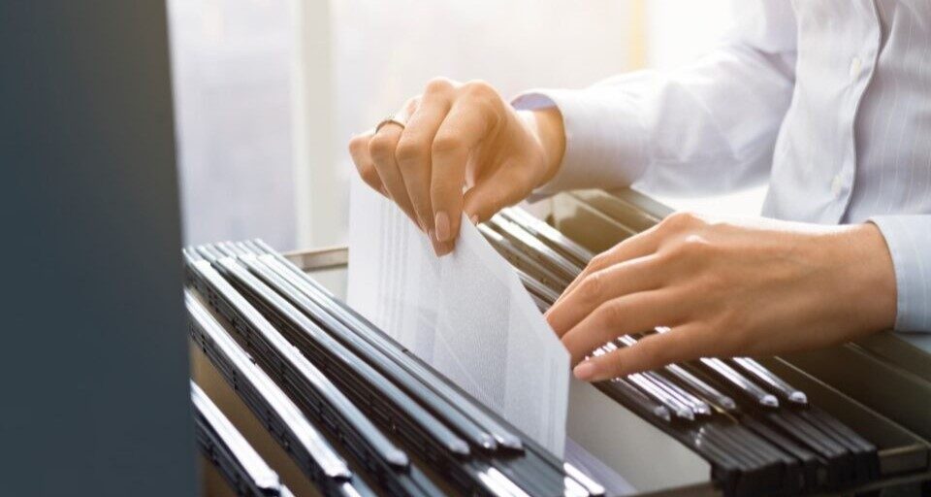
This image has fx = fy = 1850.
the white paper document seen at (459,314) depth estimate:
113.3 cm.
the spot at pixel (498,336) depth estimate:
107.1 cm.
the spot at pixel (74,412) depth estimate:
81.5 cm.
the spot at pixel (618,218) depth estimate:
141.6 cm.
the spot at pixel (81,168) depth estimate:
79.1 cm.
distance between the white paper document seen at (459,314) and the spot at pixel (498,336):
6.8 cm.
